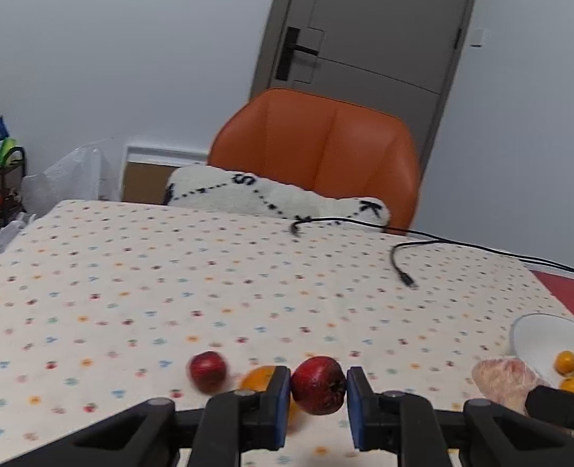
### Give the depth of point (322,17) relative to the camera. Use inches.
~58.2 in

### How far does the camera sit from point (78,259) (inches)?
~13.4 in

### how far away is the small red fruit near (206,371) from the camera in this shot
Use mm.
~223 mm

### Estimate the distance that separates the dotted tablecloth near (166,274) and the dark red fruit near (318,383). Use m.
~0.244 m

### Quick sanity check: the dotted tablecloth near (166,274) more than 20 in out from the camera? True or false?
False

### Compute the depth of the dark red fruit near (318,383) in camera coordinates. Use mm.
~138 mm

